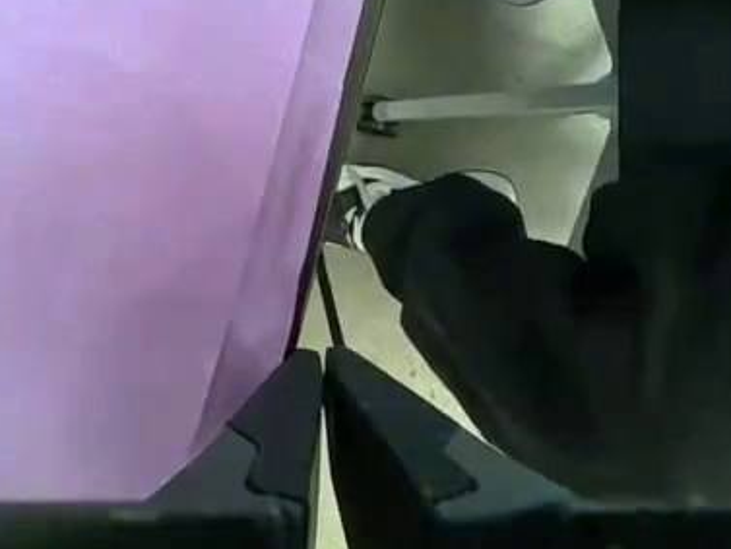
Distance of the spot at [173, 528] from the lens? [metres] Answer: Roughly 0.033 m from the viewpoint.
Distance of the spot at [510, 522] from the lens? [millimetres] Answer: The depth is 46 mm.
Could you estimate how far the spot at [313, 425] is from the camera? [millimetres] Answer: 76 mm or so.
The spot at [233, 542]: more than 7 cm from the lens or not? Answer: No.
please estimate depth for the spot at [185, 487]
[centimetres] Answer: 5.9 cm.
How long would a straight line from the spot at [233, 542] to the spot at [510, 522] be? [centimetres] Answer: 2.1 cm
